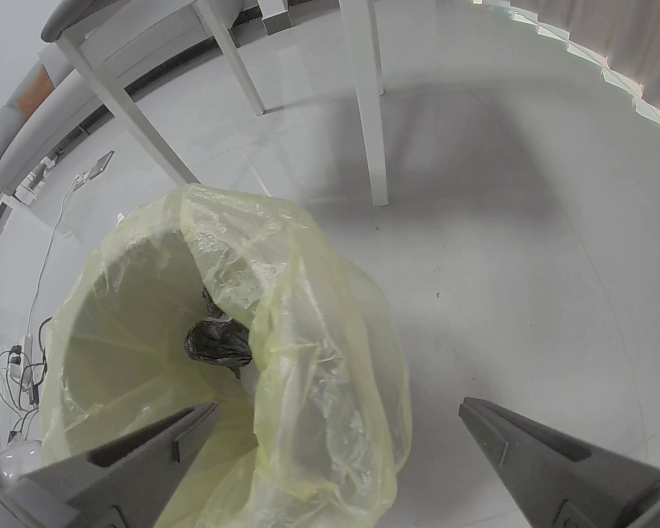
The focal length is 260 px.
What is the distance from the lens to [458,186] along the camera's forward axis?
41.6 centimetres

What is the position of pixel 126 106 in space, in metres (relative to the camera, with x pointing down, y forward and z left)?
(-0.225, 0.277, 0.287)

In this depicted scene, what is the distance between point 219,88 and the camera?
0.874 metres

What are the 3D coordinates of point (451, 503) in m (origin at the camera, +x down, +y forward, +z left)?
(0.287, 0.220, -0.146)

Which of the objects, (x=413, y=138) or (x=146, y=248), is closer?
(x=146, y=248)

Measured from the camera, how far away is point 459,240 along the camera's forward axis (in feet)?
1.223

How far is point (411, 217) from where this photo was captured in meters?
0.410

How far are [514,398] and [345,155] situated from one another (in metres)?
0.504

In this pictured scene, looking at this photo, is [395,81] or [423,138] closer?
[423,138]

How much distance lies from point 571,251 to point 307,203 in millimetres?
462

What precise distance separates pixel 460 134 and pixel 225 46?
1.886ft

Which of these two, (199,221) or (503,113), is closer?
(199,221)

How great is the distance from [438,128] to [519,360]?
1.525 feet

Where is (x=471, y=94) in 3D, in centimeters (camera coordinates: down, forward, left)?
(-42.4, 53.0, -34.7)

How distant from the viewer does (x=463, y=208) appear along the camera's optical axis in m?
0.396

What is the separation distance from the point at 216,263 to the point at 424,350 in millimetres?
284

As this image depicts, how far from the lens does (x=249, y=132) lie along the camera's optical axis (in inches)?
25.26

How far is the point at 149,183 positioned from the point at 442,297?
0.826m

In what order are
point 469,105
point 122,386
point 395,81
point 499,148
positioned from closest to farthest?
point 122,386 → point 499,148 → point 469,105 → point 395,81

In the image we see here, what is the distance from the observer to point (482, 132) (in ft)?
1.521

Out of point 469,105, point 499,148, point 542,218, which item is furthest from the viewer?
point 469,105

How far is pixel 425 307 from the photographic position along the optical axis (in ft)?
1.119

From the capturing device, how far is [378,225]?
0.417m
